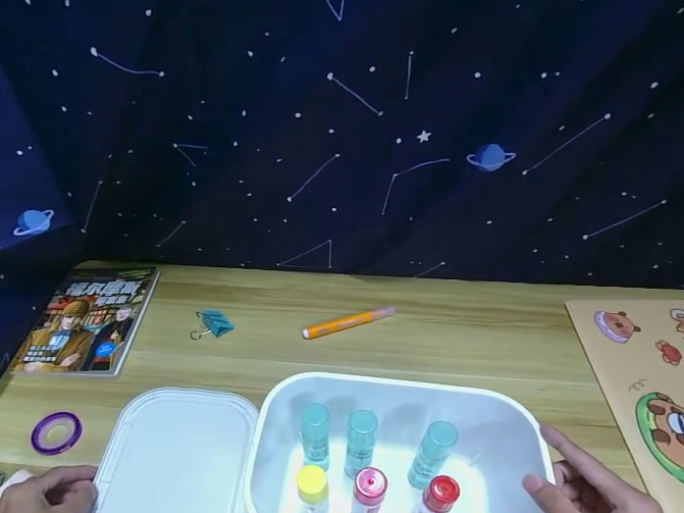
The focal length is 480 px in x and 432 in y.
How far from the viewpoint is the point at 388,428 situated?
50.0 centimetres

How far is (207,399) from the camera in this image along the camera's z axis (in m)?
0.544

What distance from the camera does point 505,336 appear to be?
644 mm

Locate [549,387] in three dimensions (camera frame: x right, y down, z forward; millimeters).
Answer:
(250, 176, 586)

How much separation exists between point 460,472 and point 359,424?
16.3 cm

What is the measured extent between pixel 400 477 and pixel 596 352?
0.322m

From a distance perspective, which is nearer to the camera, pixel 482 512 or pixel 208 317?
pixel 482 512

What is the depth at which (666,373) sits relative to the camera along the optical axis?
0.613 metres

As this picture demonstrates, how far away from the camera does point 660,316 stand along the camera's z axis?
68.0cm

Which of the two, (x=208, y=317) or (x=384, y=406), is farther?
(x=208, y=317)

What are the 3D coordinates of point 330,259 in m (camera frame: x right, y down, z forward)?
(-0.018, 0.005, 0.695)

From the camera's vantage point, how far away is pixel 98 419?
0.530 metres

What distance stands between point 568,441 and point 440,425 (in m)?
0.100

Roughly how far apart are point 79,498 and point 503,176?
587mm

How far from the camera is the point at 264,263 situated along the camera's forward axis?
720 mm

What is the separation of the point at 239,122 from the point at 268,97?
0.046 m

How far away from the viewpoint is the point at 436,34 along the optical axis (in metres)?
0.456

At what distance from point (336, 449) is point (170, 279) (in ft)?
1.251

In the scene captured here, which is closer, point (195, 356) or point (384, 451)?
point (384, 451)

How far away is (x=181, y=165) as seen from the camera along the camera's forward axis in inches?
22.61

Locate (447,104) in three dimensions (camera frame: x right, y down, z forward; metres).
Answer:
(0.108, -0.173, 0.524)
